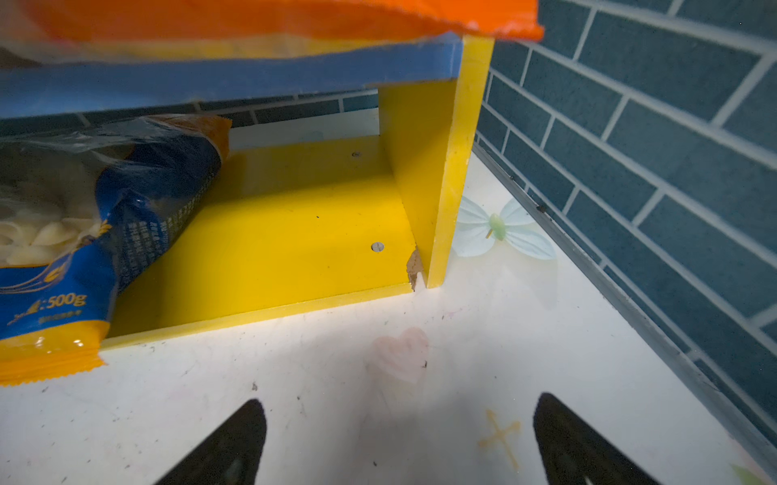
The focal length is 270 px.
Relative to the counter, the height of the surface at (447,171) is 9 cm.
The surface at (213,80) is 14 cm above the counter.
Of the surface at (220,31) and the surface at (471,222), the surface at (471,222) is lower.
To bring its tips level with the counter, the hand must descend 7 cm.
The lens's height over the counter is 17 cm.
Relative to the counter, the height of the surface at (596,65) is 10 cm.
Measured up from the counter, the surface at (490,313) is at 0 cm.
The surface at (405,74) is 14 cm above the counter.
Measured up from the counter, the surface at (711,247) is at 3 cm.
